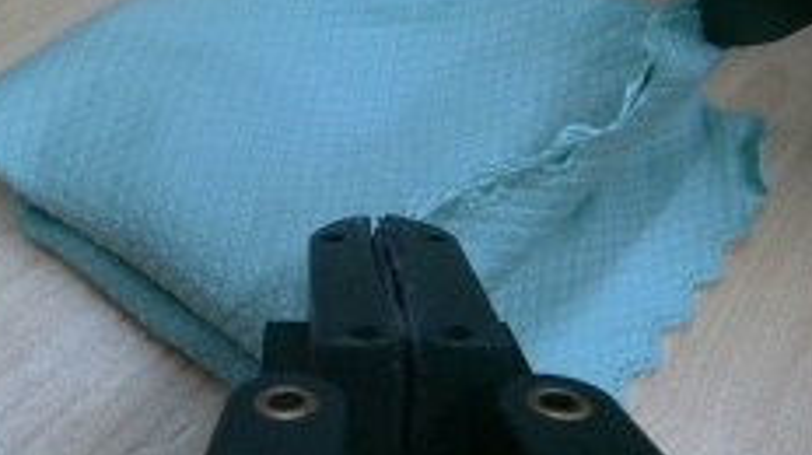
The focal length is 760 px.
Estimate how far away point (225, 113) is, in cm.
12.9
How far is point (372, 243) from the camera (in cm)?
9.8
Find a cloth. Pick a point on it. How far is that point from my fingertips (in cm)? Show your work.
Where the fingertips would meet: pixel (370, 282), depth ≈ 11.2 cm
Cloth: pixel (358, 71), depth ≈ 15.5 cm
Forward = object depth − fingertip depth = 15.5 − 11.2 = 4.3 cm
Right of the fingertips ≈ 0.2 cm
Down from the fingertips ≈ -4.0 cm
Straight-line distance = √(forward² + right² + down²) = √(4.3² + 0.2² + (-4.0)²) = 5.9 cm
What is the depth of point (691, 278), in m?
0.152
